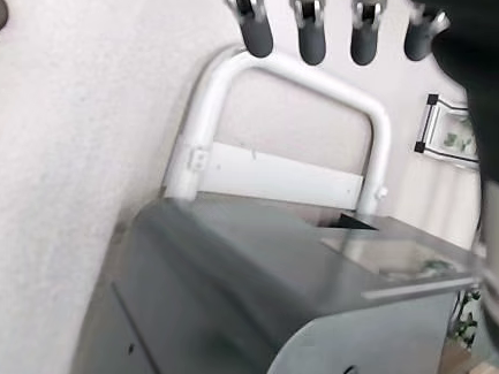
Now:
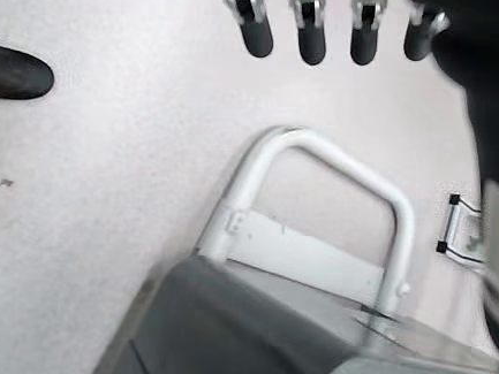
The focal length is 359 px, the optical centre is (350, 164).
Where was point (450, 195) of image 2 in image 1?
[427, 95]
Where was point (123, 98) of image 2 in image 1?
[30, 32]
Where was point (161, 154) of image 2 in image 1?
[96, 94]
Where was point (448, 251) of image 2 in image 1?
[426, 150]
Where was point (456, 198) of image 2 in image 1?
[435, 98]
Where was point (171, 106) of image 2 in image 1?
[91, 34]
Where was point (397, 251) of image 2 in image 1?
[373, 159]
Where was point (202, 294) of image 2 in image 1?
[167, 246]
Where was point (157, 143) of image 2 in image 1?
[87, 81]
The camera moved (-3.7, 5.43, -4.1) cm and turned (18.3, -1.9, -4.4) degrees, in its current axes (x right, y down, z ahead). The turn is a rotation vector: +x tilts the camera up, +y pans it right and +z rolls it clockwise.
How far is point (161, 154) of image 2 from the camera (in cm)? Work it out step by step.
In image 1: (96, 94)
Lens distortion: small
Without the rotation = (96, 94) rotated by (-18.3, 1.9, 4.4) degrees = (119, 192)
Parallax in x = 119 − 161 = -42 px
Pixels from centre = 119 − 350 = -231 px
Depth = (focal length × move right − pixels from centre × move ahead) / parallax = (359 × (-3.7) − (-231) × (-4.1)) / (-42) = (-1328.3 − 947.1) / (-42) = -2275.4 / (-42) = 54.2 cm
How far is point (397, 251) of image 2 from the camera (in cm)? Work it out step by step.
In image 1: (373, 159)
Lens distortion: small
Without the rotation = (373, 159) rotated by (-18.3, 1.9, 4.4) degrees = (382, 280)
Parallax in y = 280 − 251 = 29 px
Pixels from centre = 280 − 164 = 116 px
Depth = (focal length × move down − pixels from centre × move ahead) / parallax = (359 × 5.43 − 116 × (-4.1)) / 29 = (1949.37 − (-475.6)) / 29 = 2424.97 / 29 = 83.6 cm
